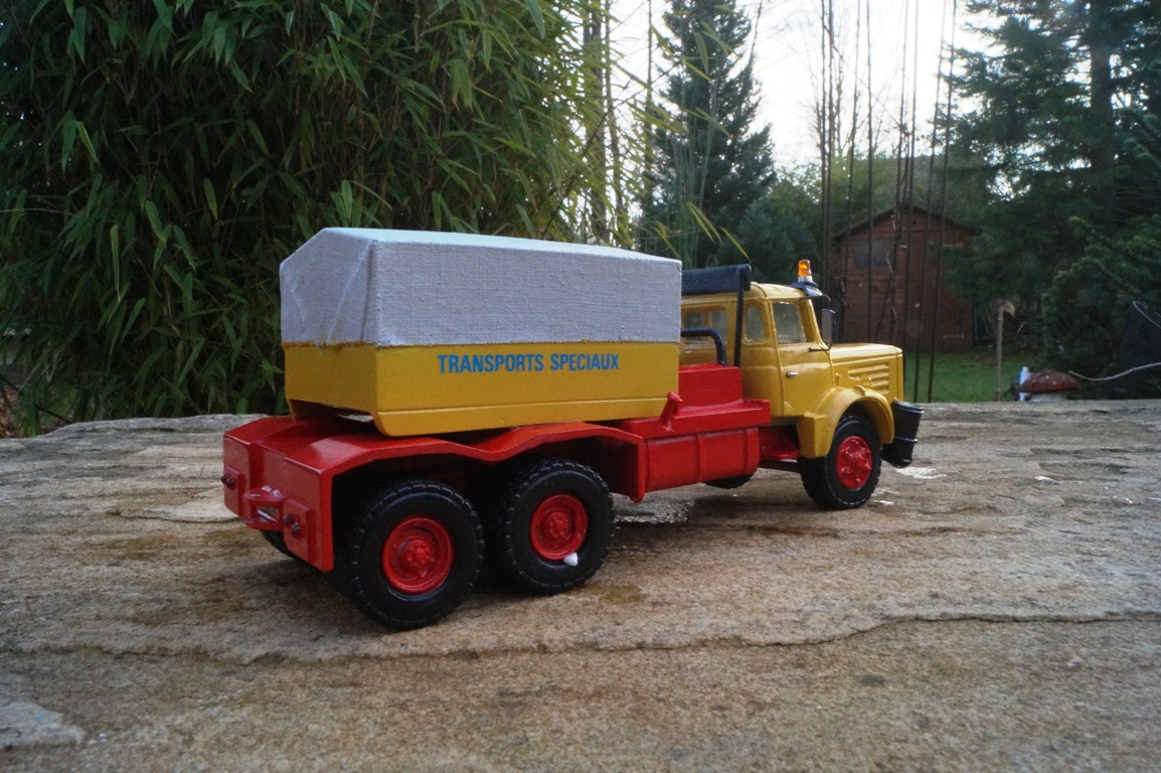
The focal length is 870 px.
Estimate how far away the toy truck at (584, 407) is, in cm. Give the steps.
Edges: (244, 424), (906, 465)
Real size ~ 19.6 cm
Apparent size = sqrt((906 - 244)**2 + (465 - 424)**2) = 663 px
Depth = focal length * real size / apparent size = 870 * 19.6 / 663 = 25.7 cm
